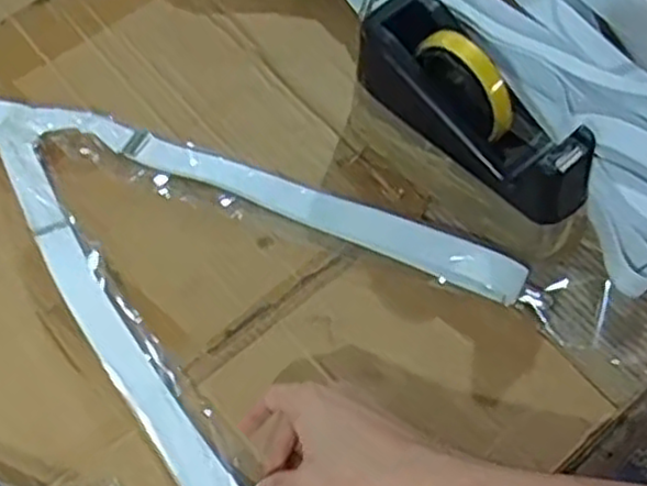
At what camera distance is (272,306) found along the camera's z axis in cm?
58.0

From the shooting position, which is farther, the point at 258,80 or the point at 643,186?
the point at 258,80

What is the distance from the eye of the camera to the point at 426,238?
57.1 cm

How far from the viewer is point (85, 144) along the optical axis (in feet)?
2.08

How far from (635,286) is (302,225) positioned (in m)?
0.25

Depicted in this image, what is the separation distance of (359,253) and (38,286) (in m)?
0.24

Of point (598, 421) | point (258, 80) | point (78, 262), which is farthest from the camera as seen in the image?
point (258, 80)

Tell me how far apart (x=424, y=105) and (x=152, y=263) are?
23.2cm

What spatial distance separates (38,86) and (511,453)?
0.48 meters

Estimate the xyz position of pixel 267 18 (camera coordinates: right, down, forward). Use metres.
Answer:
(-0.046, -0.191, 0.695)

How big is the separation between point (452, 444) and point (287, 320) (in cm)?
14.8

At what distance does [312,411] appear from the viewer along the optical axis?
448 millimetres

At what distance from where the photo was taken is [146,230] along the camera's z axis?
0.61 m

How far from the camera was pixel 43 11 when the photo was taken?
2.353ft

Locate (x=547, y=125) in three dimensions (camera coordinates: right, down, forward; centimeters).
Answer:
(18.1, -9.4, 63.0)

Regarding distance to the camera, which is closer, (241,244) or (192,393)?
(192,393)

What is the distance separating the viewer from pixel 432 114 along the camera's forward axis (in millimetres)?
553

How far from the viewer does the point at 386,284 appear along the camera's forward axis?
57.5 cm

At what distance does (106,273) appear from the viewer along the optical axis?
0.59 metres

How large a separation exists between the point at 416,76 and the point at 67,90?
0.999ft

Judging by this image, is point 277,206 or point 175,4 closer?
point 277,206

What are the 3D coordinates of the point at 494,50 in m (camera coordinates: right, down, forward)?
(0.142, -0.158, 0.653)

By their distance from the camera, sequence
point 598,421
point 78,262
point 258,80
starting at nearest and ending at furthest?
point 598,421, point 78,262, point 258,80
